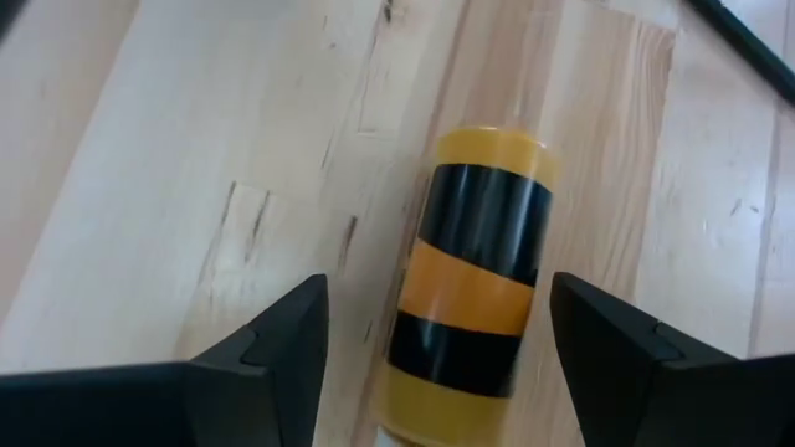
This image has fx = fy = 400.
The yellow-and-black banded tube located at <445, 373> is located 0.9 in from the end effector's fingertips.
